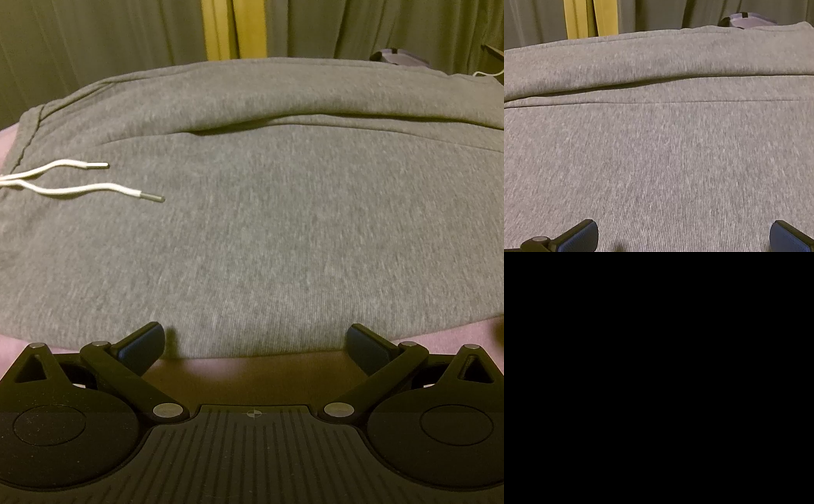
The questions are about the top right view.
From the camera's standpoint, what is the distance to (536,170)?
25.9cm

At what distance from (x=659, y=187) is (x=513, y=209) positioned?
0.446ft

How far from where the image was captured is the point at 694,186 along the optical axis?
0.220 m

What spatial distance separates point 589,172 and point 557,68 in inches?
7.13

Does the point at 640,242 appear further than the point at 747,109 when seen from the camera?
No

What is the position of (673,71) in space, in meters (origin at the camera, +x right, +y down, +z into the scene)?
(0.019, -0.072, 0.363)

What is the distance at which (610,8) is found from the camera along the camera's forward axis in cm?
114.5

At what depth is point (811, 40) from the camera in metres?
0.469

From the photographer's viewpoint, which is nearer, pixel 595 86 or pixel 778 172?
pixel 778 172

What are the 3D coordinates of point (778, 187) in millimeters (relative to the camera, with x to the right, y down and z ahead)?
(97, 49, 210)

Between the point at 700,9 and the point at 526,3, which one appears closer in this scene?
the point at 526,3

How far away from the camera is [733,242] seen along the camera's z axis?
17.4 cm

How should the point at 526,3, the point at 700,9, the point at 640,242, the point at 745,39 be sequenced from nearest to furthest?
the point at 640,242
the point at 745,39
the point at 526,3
the point at 700,9

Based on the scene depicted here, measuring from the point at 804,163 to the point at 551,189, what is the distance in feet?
0.758

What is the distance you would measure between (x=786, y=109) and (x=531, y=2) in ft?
3.817

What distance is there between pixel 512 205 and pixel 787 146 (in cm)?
26.4

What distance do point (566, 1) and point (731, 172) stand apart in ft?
3.682

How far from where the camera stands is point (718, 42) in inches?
17.26

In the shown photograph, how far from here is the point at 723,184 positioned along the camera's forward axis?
21.9cm

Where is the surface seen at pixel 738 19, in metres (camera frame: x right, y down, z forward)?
(0.355, -0.500, 1.196)

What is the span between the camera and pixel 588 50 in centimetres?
44.5

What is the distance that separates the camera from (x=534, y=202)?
228mm

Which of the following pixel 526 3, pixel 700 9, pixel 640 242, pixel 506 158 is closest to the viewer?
pixel 640 242
